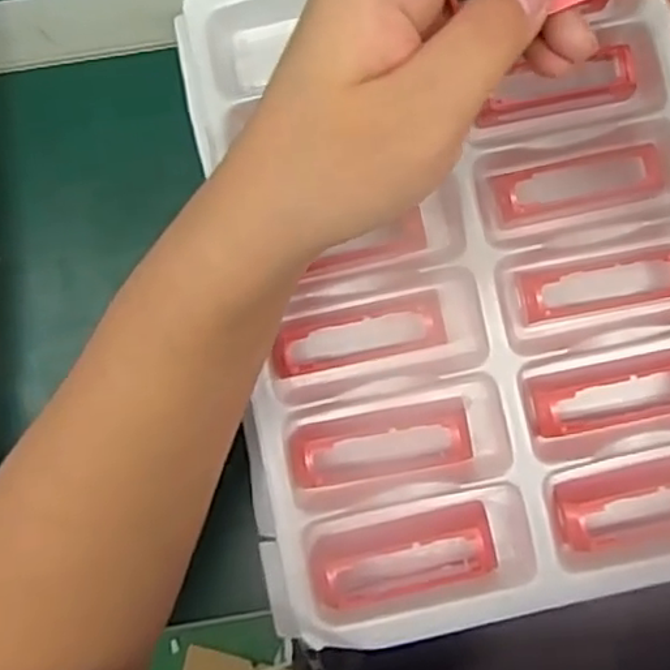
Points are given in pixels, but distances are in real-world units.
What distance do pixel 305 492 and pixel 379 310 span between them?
8.8 centimetres

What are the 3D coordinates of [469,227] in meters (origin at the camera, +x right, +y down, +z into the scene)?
(0.065, -0.053, 0.355)

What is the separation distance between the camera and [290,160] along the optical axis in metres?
0.222

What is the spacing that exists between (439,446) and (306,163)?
0.581ft

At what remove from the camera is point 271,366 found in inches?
14.58

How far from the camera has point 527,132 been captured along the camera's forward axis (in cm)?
35.4

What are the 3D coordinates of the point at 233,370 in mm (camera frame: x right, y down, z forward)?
(-34, 9, 287)

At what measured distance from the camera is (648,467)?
14.12 inches

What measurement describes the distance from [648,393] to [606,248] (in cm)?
7.0

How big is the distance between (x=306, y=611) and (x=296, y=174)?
22.4 centimetres

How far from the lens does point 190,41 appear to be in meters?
0.369

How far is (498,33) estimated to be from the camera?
206mm

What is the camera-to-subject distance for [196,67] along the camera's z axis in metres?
0.375

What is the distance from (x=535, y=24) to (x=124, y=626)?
276 millimetres

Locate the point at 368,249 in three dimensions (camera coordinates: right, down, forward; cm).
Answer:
(1.8, -4.4, 37.1)

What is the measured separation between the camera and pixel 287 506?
0.369 metres

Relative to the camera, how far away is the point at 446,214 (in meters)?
0.372
